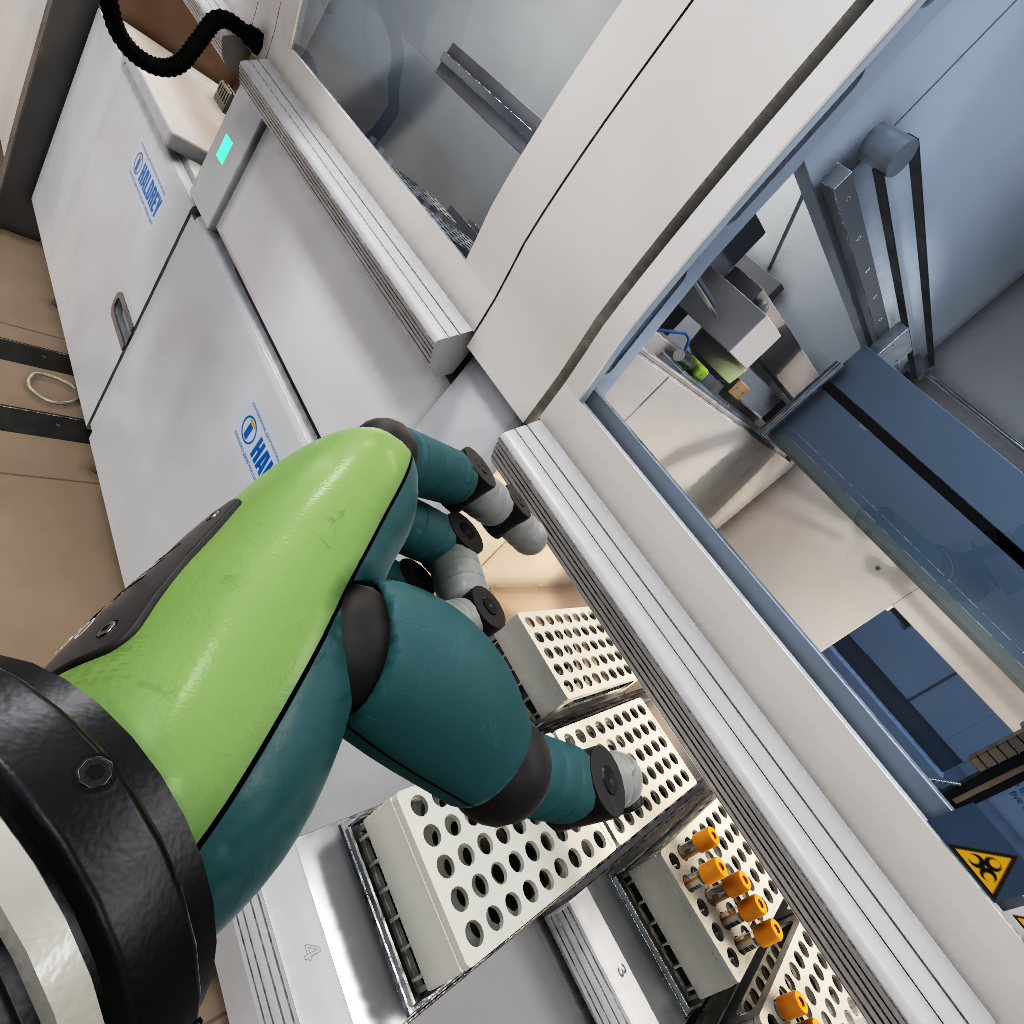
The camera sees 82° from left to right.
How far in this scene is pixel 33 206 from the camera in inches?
73.70

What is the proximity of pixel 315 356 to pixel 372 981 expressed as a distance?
769 millimetres

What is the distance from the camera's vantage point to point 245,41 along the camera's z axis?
100.0cm

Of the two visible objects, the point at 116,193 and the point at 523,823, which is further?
the point at 116,193

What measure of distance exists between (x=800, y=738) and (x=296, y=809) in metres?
0.437

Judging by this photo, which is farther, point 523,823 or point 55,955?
point 523,823

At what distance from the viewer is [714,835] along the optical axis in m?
0.546

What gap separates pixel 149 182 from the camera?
1306 mm

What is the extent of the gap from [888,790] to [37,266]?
256.3 centimetres

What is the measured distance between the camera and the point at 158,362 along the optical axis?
1.193 metres

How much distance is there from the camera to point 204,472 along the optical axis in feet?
3.396

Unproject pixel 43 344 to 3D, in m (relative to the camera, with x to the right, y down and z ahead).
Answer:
(-1.362, -0.487, 1.702)

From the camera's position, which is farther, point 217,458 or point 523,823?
point 217,458

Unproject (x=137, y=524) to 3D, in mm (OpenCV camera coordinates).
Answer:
(-758, 25, 1184)

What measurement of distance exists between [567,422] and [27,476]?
4.765 feet

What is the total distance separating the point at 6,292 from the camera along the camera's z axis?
5.729 ft

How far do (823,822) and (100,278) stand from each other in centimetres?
179.1

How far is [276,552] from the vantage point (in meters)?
0.092

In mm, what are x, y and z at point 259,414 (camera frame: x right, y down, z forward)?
(-406, -157, 942)

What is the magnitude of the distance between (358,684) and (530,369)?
0.533 metres

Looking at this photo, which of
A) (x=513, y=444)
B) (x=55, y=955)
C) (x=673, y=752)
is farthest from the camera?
(x=673, y=752)

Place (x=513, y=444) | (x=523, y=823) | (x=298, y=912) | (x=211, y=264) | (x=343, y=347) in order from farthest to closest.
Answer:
(x=211, y=264) → (x=343, y=347) → (x=513, y=444) → (x=523, y=823) → (x=298, y=912)

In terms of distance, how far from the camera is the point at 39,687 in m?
0.064
